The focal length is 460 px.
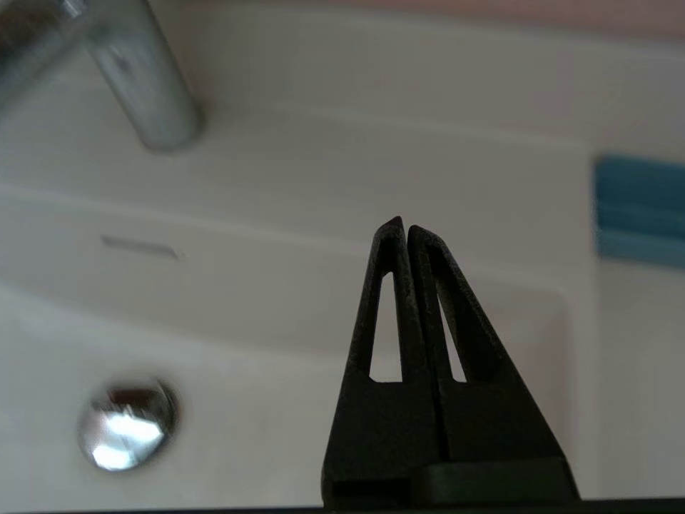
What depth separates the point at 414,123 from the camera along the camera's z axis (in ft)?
1.061

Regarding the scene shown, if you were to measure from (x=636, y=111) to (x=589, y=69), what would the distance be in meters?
0.042

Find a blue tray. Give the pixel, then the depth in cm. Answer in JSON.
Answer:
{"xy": [681, 215], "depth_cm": 30.6}

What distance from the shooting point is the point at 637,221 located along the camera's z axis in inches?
12.12

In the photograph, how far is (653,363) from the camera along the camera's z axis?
0.282 meters

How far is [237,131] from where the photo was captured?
1.143ft

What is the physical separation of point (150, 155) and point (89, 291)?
0.142 m

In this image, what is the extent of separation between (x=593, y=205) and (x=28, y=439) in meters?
0.452

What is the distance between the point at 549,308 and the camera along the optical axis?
0.255 m

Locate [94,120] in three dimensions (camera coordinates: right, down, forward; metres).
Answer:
(-0.199, -0.110, 0.383)

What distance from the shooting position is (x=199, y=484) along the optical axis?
0.324 meters

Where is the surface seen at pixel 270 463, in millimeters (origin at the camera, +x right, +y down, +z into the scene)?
(-49, 142, 318)

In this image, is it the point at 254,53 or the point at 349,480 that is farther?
the point at 254,53

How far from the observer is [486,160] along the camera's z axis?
0.308 m

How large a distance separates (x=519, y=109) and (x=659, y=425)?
216 millimetres

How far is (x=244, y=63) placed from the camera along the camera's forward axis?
12.94 inches

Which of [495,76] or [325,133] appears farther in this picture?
[325,133]

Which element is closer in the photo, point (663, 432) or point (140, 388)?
point (663, 432)
